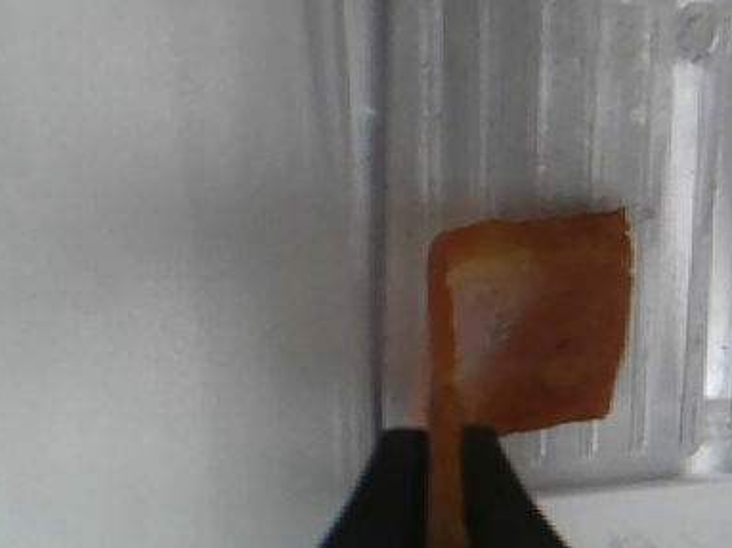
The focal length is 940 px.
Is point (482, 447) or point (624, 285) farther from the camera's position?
point (624, 285)

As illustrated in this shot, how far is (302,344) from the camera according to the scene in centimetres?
18.2

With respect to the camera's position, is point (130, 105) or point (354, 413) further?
point (354, 413)

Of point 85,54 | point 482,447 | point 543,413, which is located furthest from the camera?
point 543,413

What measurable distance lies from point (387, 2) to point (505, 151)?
0.115ft

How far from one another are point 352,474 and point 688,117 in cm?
9.6

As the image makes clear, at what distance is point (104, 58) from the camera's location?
0.164 metres

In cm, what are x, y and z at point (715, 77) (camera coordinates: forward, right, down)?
(17.5, 6.6, -3.7)

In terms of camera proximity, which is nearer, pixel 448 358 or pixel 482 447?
pixel 482 447

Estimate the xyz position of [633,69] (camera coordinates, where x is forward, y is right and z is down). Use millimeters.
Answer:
(173, 50, -38)

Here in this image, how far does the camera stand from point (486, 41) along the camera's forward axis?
16.9 centimetres

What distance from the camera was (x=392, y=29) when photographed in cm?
16.7

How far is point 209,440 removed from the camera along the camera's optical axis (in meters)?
0.186

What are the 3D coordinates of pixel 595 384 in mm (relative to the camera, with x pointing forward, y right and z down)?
(183, 45, 22)

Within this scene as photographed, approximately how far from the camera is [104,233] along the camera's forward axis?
172 mm

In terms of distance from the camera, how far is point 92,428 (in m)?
0.182

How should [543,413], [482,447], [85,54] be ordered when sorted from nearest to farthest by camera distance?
[482,447] < [85,54] < [543,413]

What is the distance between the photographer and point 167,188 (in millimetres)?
171

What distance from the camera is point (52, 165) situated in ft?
0.551

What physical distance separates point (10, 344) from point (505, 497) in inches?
4.40

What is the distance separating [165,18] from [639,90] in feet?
0.285
